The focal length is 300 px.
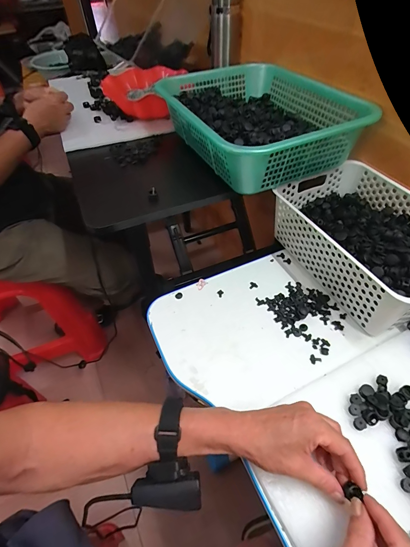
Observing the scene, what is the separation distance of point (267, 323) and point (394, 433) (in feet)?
0.689

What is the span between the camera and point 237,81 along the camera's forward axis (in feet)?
2.369

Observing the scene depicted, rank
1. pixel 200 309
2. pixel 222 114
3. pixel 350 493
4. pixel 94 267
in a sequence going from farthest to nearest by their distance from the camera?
pixel 94 267 > pixel 222 114 > pixel 200 309 > pixel 350 493

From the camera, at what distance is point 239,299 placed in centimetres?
52.3

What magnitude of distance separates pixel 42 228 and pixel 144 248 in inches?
9.66

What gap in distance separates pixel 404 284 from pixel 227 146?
1.077 feet

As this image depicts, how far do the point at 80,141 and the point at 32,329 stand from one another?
37.35 inches

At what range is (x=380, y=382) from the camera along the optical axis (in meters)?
0.403

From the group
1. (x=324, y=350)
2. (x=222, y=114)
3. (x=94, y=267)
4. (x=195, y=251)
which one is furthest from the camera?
(x=195, y=251)

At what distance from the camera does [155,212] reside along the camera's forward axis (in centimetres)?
52.1

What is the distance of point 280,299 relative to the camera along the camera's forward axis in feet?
1.698

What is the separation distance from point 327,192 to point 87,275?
23.80 inches

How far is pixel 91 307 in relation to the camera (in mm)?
1153

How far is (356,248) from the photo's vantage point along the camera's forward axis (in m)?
0.485

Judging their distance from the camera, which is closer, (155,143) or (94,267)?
(155,143)

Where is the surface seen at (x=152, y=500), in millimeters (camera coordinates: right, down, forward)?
(-53, 227, 305)

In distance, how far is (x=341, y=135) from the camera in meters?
0.495

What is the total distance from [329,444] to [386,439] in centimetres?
10.7

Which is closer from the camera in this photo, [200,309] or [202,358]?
[202,358]

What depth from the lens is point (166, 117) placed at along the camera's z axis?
0.723 metres

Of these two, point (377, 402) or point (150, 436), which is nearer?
point (150, 436)

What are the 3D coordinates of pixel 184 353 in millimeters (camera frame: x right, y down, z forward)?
(-31, 121, 460)

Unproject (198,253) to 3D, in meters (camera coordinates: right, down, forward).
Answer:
(-0.036, -0.103, 1.572)
